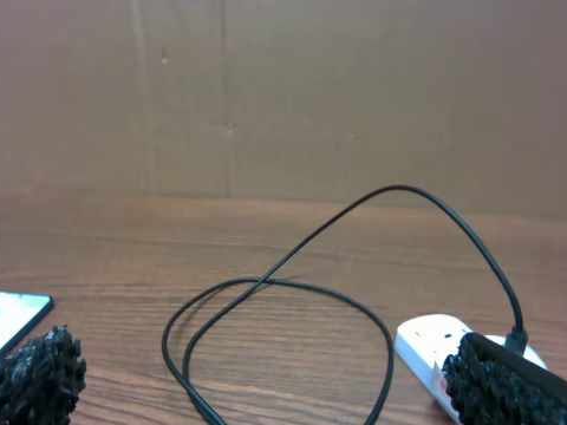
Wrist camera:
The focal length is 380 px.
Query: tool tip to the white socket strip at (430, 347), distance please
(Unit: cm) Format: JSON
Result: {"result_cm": 25.9}
